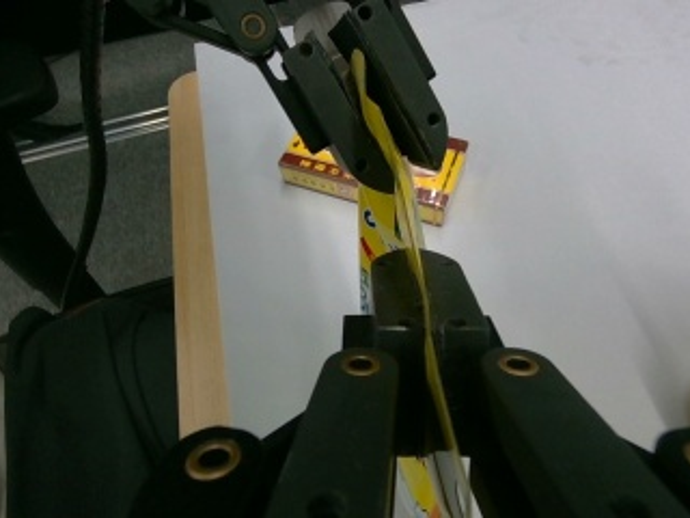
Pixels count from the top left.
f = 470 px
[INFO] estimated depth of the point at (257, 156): 36.4 cm.
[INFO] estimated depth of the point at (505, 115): 35.4 cm.
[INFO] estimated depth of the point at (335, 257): 31.2 cm.
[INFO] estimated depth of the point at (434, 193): 30.0 cm.
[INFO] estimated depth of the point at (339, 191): 32.5 cm.
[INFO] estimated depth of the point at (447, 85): 37.7 cm.
